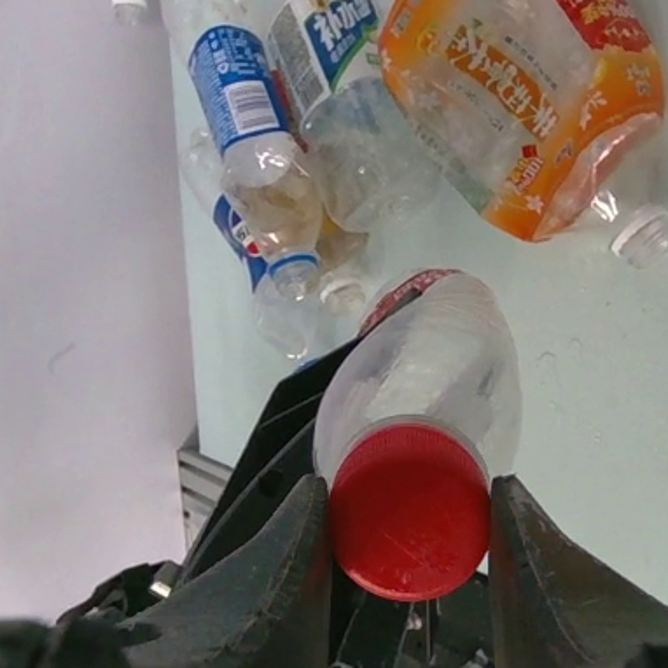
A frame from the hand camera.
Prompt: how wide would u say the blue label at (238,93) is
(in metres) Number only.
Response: 0.05

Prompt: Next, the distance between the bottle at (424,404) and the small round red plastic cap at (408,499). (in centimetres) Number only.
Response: 3

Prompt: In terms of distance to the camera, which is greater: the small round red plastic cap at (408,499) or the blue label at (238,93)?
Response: blue label

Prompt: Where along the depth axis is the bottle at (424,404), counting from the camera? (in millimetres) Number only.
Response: 155

